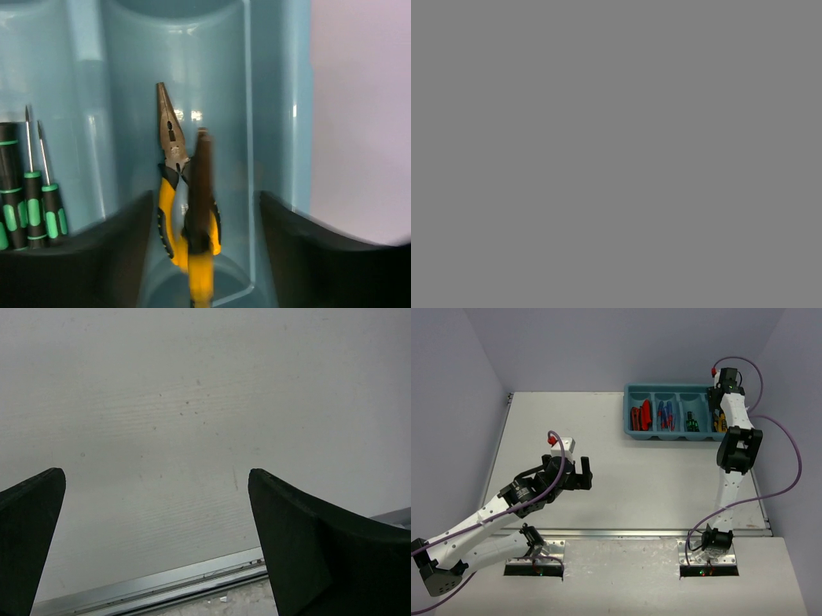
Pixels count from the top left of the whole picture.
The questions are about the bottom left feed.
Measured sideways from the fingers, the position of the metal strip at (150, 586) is 1.3 cm left.
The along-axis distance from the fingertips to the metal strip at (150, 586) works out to 0.8 cm.
